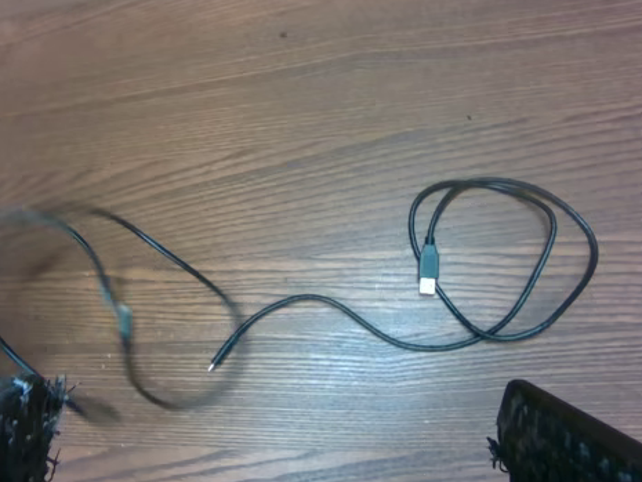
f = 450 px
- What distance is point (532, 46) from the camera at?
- 45.3 cm.
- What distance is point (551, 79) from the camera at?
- 43.9 cm.
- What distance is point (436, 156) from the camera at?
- 42.8 cm.
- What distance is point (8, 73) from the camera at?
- 54.5 cm.
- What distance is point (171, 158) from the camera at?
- 46.8 cm.
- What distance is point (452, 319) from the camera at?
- 38.0 cm.
